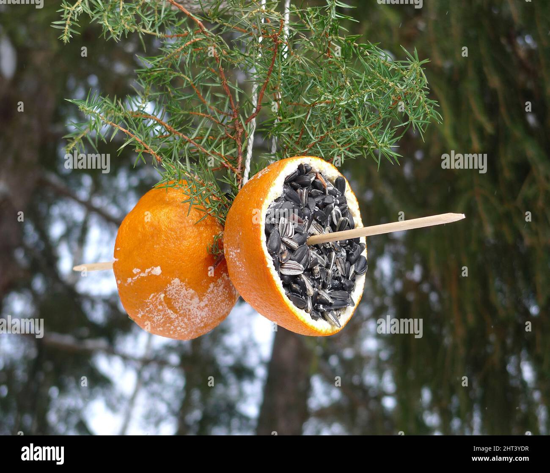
The true width of the orange half filled with seeds at (x=286, y=251) is 81 millimetres.
In the real world, the longest dimension of the pile of sunflower seeds at (x=314, y=262) is about 74 millimetres.
The picture puts the orange half filled with seeds at (x=286, y=251) at a depth of 364 millimetres.
